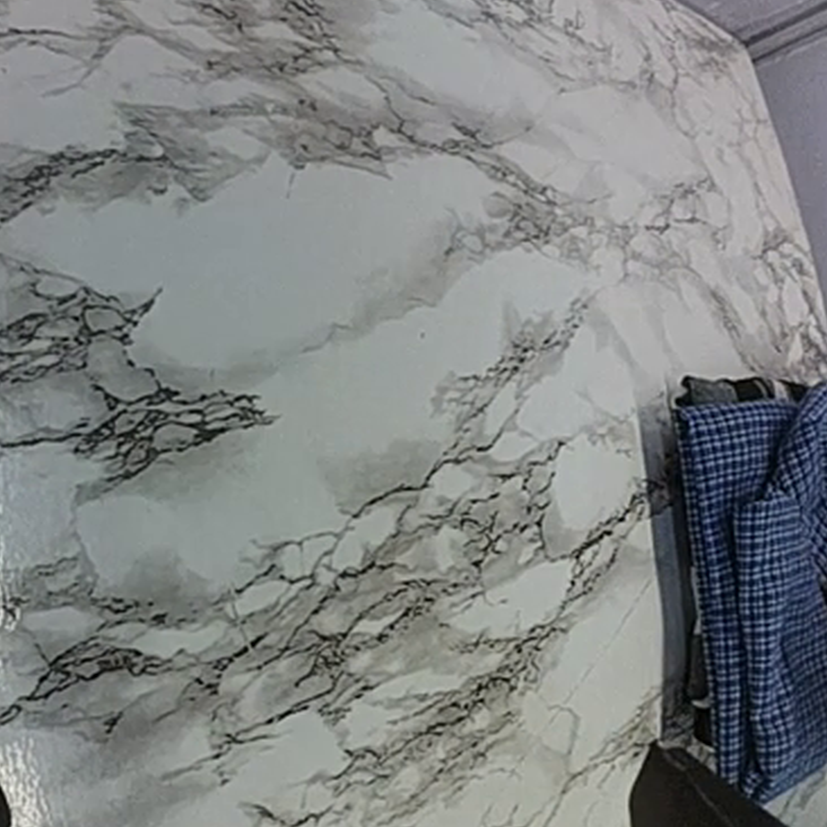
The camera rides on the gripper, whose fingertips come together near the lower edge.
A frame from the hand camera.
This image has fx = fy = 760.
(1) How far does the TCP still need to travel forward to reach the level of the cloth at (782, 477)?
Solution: Close to 24.1 cm.
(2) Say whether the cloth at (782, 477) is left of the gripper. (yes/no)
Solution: No
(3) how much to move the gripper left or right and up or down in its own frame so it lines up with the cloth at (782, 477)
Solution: Go 24.6 cm to the right and 8.9 cm down.
